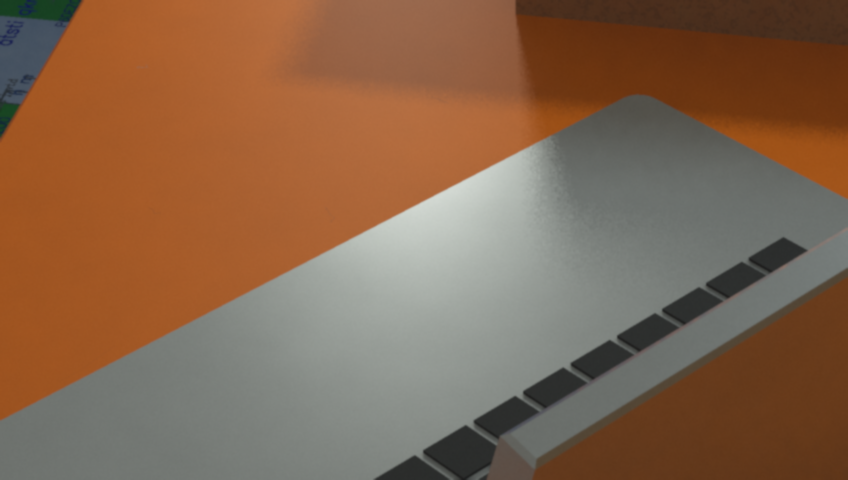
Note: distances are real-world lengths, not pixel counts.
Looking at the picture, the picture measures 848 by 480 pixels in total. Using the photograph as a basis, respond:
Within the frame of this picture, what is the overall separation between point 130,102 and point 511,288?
0.581 feet

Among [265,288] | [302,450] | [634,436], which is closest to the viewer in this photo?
[634,436]

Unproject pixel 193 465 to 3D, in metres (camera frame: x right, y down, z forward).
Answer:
(-0.062, 0.061, 0.688)

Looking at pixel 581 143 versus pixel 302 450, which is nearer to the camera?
pixel 302 450

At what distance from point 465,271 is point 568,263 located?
3.1 cm

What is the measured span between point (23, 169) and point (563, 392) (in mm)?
216

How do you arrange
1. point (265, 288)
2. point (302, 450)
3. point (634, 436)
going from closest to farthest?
point (634, 436) < point (302, 450) < point (265, 288)

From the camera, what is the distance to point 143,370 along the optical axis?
0.722m

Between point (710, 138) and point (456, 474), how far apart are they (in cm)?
18.8

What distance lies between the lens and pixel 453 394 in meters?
0.713

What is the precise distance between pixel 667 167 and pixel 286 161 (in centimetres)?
12.5

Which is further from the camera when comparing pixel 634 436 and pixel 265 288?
pixel 265 288

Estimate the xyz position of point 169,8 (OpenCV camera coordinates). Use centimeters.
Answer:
(-9.1, -8.3, 91.6)

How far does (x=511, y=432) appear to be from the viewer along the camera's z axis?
0.392 meters

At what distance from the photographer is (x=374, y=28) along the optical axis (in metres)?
0.904

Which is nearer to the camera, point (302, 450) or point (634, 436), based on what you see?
point (634, 436)

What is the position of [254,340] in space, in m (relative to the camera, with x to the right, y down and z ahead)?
(-0.049, 0.029, 0.734)

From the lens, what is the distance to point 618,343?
73.2cm

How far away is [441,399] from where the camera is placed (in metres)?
0.711

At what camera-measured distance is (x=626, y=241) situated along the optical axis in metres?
0.774

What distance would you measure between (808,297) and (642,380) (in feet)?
0.124

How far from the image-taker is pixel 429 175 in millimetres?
826

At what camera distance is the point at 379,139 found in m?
0.844
